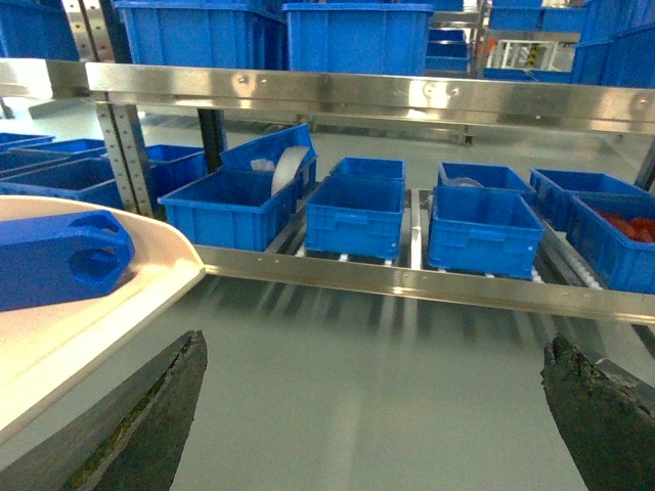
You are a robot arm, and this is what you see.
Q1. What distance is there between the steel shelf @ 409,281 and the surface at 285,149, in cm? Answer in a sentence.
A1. A straight line from the steel shelf @ 409,281 to the surface at 285,149 would be 83.4 centimeters long.

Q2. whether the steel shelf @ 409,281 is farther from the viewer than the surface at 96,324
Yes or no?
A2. Yes.

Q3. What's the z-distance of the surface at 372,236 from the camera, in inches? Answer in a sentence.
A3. The range from the camera to the surface at 372,236 is 51.8 inches.

